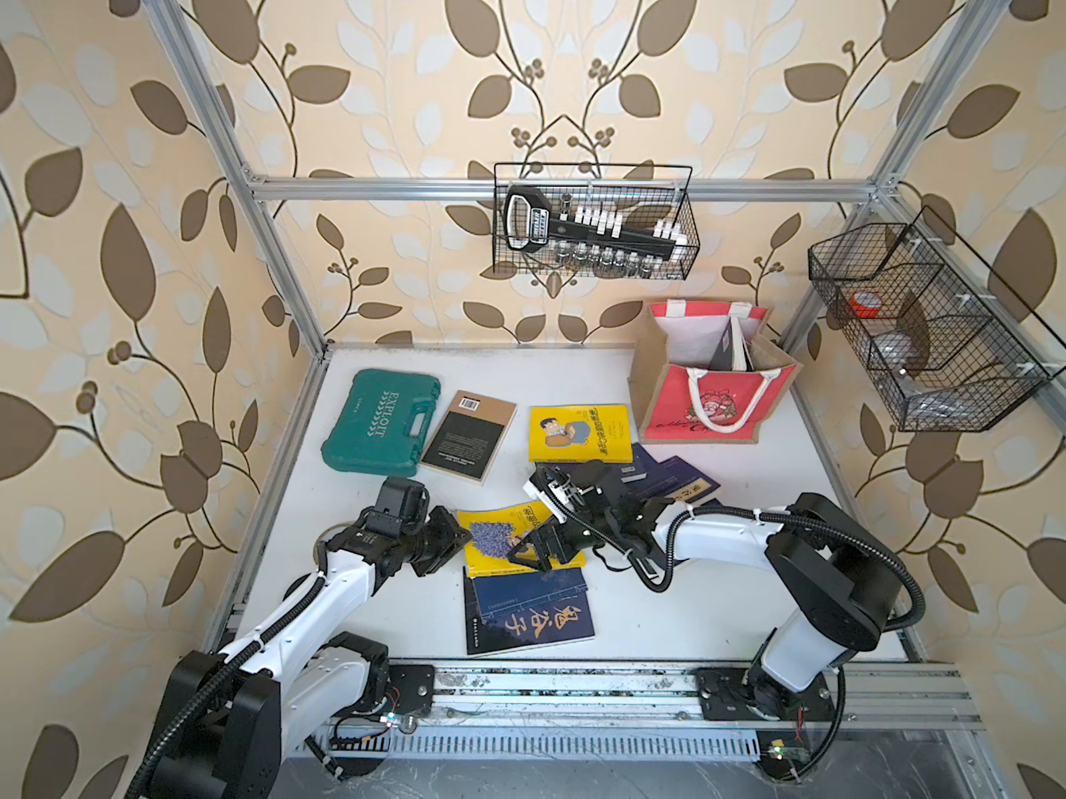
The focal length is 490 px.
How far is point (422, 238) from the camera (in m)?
1.022
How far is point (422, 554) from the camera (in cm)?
72.5
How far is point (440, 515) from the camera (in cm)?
77.1
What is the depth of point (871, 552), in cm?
43.5
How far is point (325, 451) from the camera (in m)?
0.979
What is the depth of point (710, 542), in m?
0.563
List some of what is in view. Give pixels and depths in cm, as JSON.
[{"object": "black and white large book", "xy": [735, 353], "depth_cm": 92.2}, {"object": "yellow cartoon man book", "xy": [557, 433], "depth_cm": 102.4}, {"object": "socket wrench set in basket", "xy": [584, 241], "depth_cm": 88.0}, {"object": "red tape roll in basket", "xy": [865, 305], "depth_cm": 81.4}, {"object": "green plastic tool case", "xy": [382, 427], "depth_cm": 100.8}, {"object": "red and burlap canvas bag", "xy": [709, 371], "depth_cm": 86.7}]
